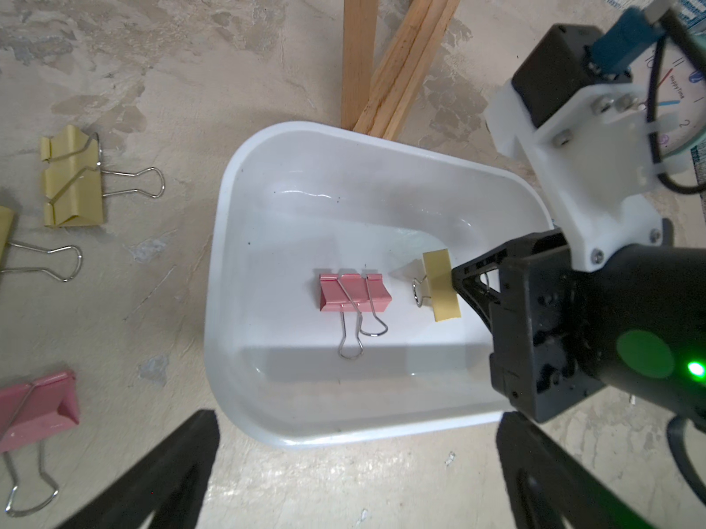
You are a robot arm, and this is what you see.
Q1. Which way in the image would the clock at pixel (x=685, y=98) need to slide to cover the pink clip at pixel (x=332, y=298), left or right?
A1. Left.

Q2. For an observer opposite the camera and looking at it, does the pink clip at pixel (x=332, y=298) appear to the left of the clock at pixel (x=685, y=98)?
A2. No.

